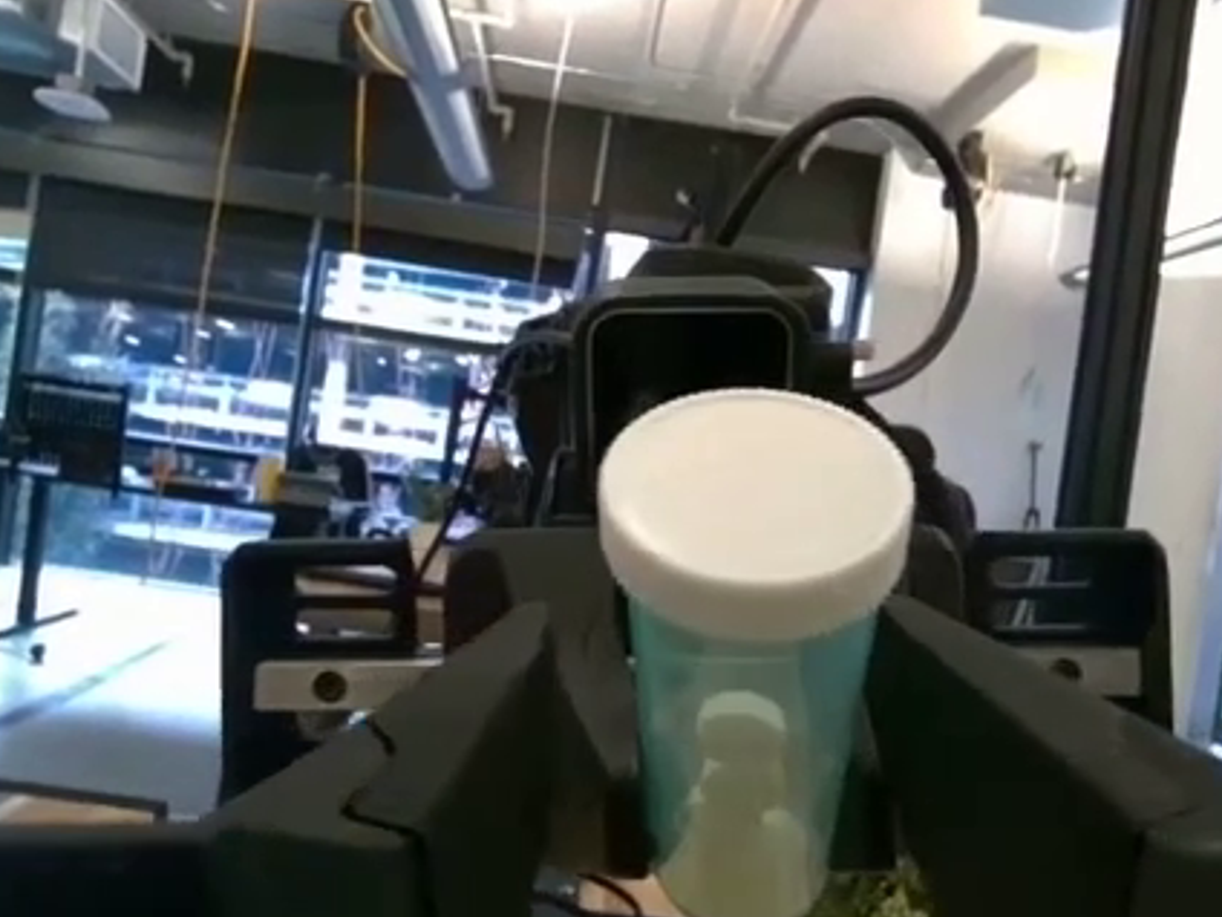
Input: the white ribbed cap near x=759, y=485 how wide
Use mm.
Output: 25 mm
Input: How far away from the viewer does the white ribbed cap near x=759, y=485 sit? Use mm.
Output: 79 mm
